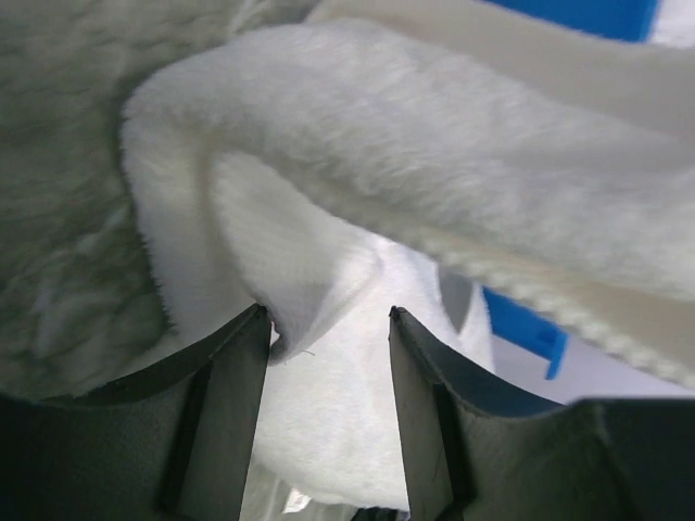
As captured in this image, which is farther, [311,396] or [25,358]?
[311,396]

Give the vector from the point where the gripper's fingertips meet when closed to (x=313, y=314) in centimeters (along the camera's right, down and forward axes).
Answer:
(-0.6, 0.0, 0.2)

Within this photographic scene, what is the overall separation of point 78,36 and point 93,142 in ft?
0.09

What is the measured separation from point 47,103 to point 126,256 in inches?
1.84

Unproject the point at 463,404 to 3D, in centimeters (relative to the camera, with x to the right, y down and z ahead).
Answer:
(1.8, 2.2, 6.6)

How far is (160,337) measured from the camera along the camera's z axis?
0.489 feet

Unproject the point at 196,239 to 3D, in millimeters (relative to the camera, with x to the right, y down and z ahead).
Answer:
(-47, -8, 133)

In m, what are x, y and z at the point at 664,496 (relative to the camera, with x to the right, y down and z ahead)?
(0.022, 0.016, 0.029)

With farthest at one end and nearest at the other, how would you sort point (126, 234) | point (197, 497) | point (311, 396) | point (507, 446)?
point (311, 396)
point (126, 234)
point (197, 497)
point (507, 446)

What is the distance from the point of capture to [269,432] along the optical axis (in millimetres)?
193

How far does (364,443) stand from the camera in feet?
0.74

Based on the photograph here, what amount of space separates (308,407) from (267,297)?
0.271ft

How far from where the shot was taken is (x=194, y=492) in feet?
0.26

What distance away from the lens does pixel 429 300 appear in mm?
263

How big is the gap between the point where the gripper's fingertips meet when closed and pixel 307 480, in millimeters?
116

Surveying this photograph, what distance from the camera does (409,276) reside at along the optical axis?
0.804 feet

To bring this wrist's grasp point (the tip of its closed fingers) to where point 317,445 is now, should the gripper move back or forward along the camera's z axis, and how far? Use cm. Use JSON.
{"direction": "forward", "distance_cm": 5.9}

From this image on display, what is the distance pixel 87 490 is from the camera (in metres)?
0.05

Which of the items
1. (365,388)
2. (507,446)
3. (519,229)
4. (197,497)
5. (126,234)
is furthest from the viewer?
(365,388)

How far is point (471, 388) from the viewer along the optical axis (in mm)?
79

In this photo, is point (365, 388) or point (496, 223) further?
point (365, 388)

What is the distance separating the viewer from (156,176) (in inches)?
4.80

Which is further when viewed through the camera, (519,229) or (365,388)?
(365,388)

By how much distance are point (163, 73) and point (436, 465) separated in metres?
0.12

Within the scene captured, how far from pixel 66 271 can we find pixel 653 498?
13.3 cm

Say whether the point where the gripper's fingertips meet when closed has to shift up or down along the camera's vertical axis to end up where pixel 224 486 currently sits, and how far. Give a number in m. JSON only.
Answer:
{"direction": "down", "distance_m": 0.034}
